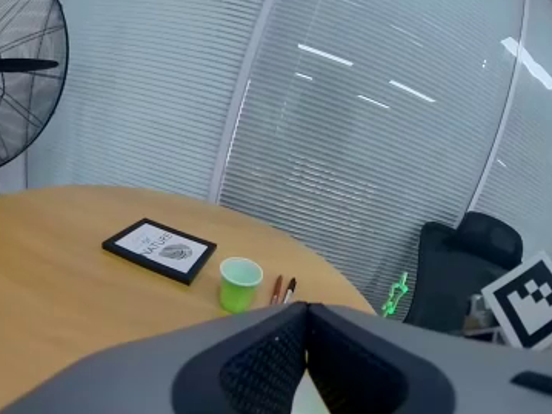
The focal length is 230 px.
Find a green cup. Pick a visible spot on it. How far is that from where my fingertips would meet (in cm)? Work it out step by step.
Where the fingertips would meet: at (318, 299), depth ≈ 11.0 cm
Green cup: at (240, 274), depth ≈ 38.7 cm
Forward = object depth − fingertip depth = 38.7 − 11.0 = 27.7 cm
Right of the fingertips ≈ -11.6 cm
Down from the fingertips ≈ 9.1 cm
Distance = √(forward² + right² + down²) = √(27.7² + (-11.6)² + 9.1²) = 31.4 cm
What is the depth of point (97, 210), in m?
0.475
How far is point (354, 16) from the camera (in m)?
0.727
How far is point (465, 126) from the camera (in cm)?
85.1
